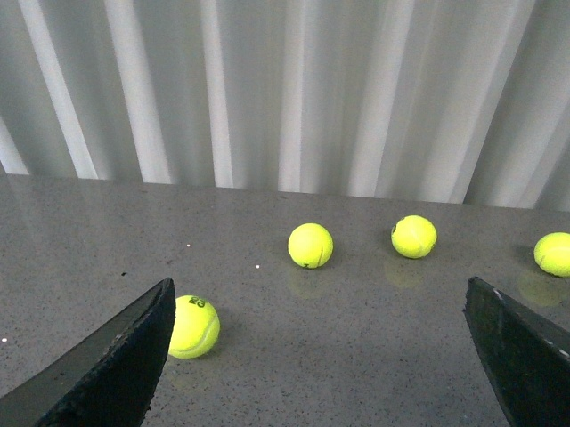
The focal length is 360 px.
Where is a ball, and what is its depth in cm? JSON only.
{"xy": [197, 322], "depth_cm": 36.9}
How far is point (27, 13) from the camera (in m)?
0.578
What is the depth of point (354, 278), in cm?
52.4
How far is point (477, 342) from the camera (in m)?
0.094
